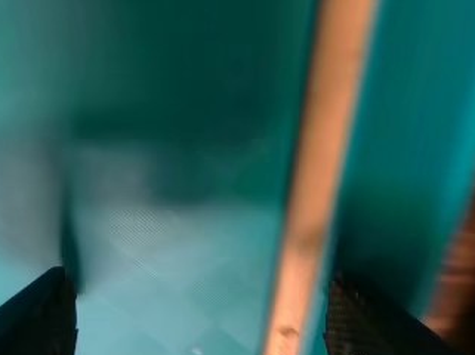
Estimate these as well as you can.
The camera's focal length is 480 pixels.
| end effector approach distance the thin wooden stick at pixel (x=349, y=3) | 0.2 inches. |
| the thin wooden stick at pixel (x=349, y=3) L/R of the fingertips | Right. |
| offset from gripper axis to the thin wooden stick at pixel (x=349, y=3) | Right by 0.9 inches, up by 2.2 inches. |
